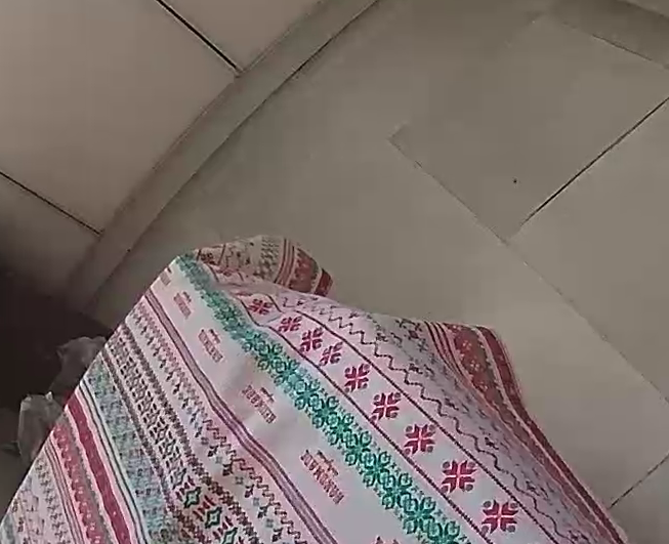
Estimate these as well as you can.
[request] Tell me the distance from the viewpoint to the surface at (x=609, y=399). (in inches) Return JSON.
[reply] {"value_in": 19.5}
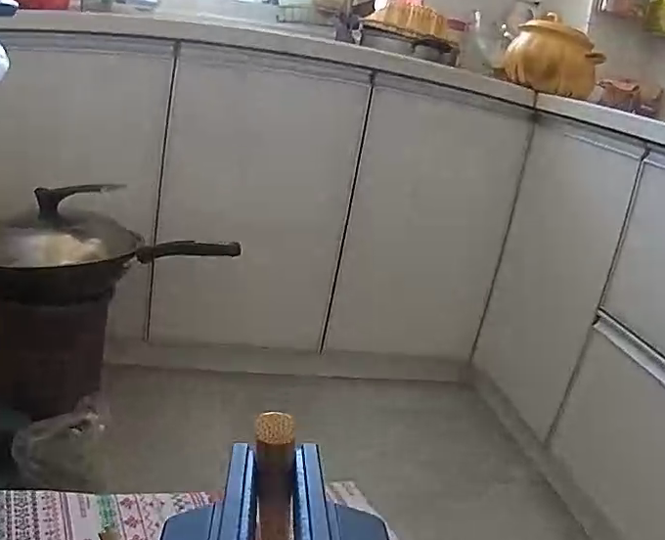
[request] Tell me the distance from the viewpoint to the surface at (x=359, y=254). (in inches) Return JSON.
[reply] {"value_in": 52.8}
